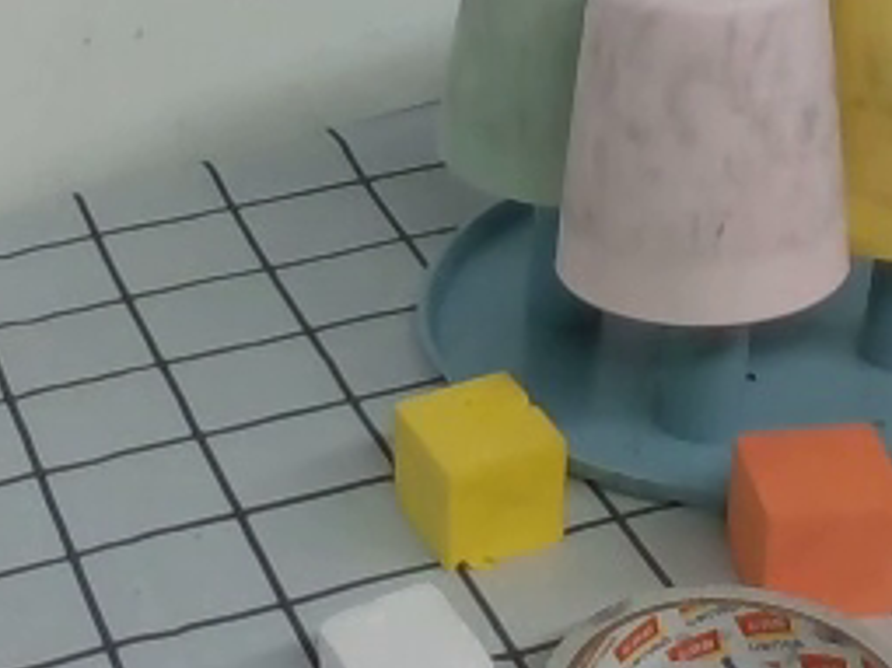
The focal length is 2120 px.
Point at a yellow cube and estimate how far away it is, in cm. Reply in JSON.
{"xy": [473, 445], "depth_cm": 54.0}
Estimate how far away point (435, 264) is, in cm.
65.0
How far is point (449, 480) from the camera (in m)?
0.54
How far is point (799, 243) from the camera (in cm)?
53.9
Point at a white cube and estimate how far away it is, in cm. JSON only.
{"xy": [404, 662], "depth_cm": 48.8}
